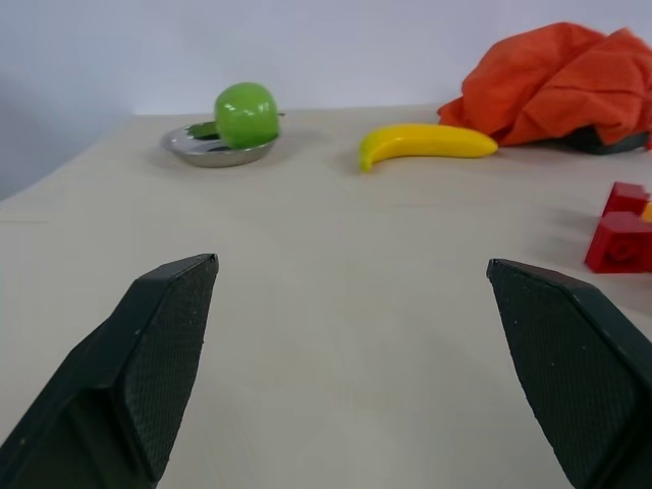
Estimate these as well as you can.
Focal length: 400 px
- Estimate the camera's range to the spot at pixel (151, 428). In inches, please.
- 2.6 inches
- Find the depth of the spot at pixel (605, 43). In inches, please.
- 17.4 inches
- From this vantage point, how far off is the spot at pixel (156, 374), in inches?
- 2.6 inches
